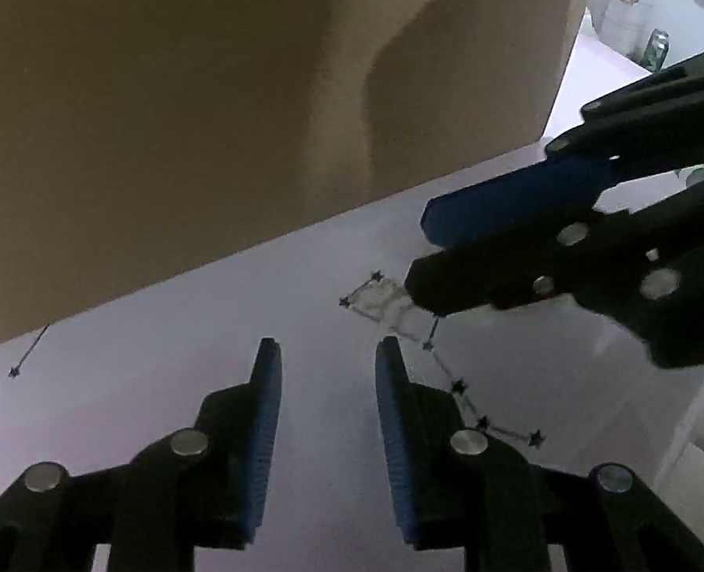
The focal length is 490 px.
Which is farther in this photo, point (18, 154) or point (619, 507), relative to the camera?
point (18, 154)

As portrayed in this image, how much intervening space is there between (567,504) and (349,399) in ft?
0.255

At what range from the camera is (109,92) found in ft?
0.321

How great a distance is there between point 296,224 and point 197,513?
12.1 cm

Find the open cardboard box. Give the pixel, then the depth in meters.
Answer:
(168, 111), 0.111 meters

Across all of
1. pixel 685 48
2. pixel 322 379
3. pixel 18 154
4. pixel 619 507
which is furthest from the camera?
pixel 685 48

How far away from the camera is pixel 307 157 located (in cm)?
15.1

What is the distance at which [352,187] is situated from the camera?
17.5cm

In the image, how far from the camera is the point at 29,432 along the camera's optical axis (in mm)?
122

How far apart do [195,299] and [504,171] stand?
0.138 metres

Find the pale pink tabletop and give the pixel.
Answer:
(138, 418)

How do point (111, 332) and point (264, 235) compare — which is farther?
point (264, 235)

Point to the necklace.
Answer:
[437,354]

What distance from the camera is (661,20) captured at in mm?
1171

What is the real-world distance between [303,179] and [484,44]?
3.12 inches

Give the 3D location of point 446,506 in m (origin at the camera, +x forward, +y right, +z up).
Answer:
(0.071, 0.015, -0.035)

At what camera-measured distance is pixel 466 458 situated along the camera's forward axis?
0.077m

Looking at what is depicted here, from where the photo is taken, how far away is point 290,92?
0.127 m

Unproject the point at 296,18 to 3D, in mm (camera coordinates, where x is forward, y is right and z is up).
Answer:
(109, -13, 67)

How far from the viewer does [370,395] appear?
13.9 centimetres
